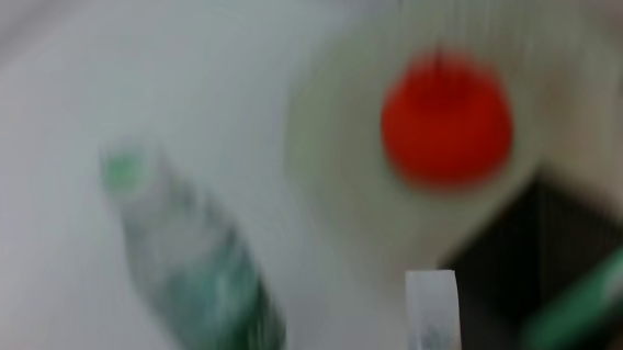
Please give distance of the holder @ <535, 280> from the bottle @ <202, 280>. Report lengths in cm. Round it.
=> 17 cm
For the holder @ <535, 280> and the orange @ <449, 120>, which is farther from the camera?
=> the orange
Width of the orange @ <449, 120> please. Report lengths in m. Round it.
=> 0.09 m
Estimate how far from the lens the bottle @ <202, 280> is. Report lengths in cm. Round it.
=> 33 cm
